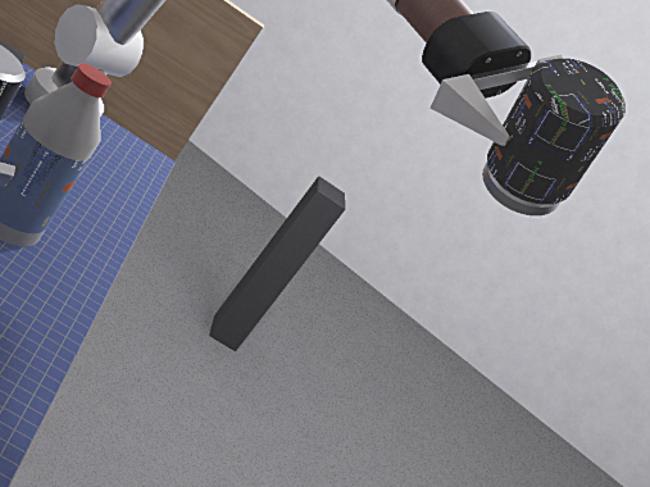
I need the actual distance from the bottle located at [44, 159] to the point at [105, 376], not the on-screen one. Answer in centimetres. Just the number.
Answer: 164.0
Say the depth of the jar located at [553, 135]. Answer in centimetres. Just the number.
Answer: 68.5
In this picture, how far from the camera is the bottle located at [44, 159]? Answer in centimetres. Just the number.
Answer: 72.0
Taking 200cm as the threshold, is the point at [133, 22] beyond it from the camera? Answer yes or no.
Answer: no
The jar located at [553, 135] from the point at [153, 42], distance? Answer in centimetres. Just the number.
Answer: 86.3
Who's closer to the camera, the point at [169, 332] or the point at [598, 127]?
Answer: point at [598, 127]
What distance separates the point at [519, 206] from the camera? Answer in centimetres. Just the number.
Answer: 74.6
The point at [153, 42] and the point at [505, 172]: which is further from the camera?
Answer: point at [153, 42]
